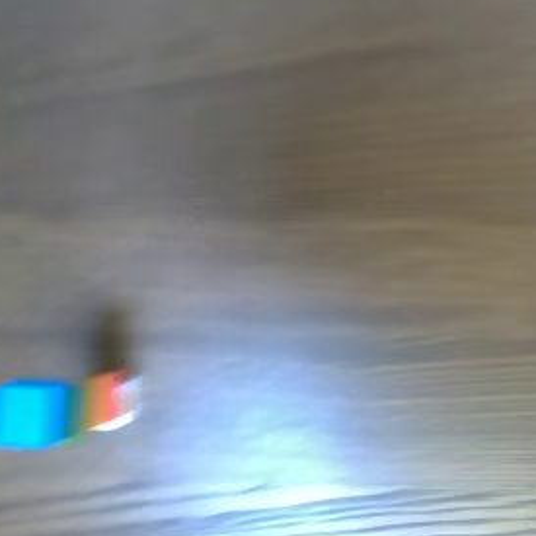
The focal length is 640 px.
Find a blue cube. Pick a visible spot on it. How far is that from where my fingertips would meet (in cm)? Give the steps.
Where the fingertips would meet: pixel (265, 413), depth ≈ 9.9 cm
Blue cube: pixel (36, 404), depth ≈ 27.8 cm
Forward = object depth - fingertip depth = 27.8 - 9.9 = 17.9 cm
Right of the fingertips ≈ -10.0 cm
Down from the fingertips ≈ 5.1 cm
Distance = √(forward² + right² + down²) = √(17.9² + (-10.0)² + 5.1²) = 21.1 cm
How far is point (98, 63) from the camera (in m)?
0.417
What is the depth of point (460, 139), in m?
0.394
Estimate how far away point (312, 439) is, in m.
0.378
